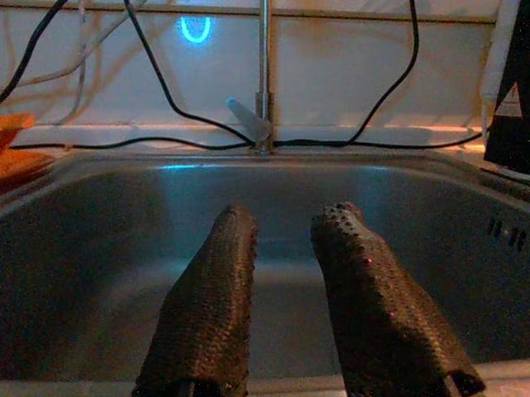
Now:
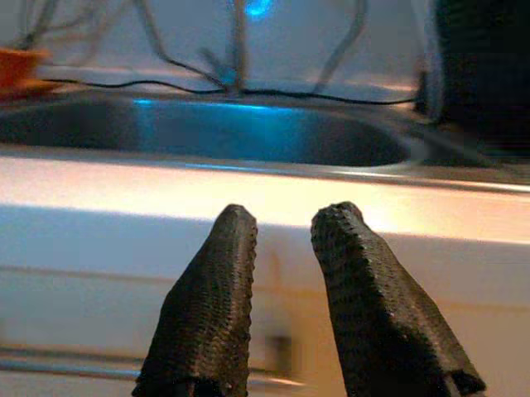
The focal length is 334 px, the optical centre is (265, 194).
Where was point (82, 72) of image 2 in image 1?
[68, 132]
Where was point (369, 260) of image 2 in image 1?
on the gripper
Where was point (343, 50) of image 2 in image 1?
[385, 90]
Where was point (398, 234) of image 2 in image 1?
out of view
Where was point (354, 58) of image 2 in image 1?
[397, 98]
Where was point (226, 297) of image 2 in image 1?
on the gripper
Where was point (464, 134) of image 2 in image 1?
out of view
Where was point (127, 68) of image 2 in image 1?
[127, 123]
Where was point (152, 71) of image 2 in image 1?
[158, 126]
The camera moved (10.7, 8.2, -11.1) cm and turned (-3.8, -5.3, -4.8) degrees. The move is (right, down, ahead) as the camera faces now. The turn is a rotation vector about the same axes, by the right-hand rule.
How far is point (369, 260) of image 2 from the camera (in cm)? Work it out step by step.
Same point in image 1: it moves with the camera, so can't triangulate
Estimated depth ≈ 7.1 cm
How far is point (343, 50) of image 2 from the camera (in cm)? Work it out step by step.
Same point in image 1: (385, 90)
Lens distortion: small
Corrected for the turn = (385, 90) rotated by (3.8, 5.3, 4.8) degrees = (434, 73)
Shift in x = 434 - 343 = 91 px
Pixels from centre = 434 - 265 = 169 px
Depth = (focal length · move right - pixels from centre · move ahead) / shift = (334 · 10.7 - 169 · (-11.1)) / 91 = (3573.8 - (-1875.9)) / 91 = 5449.7 / 91 = 59.9 cm
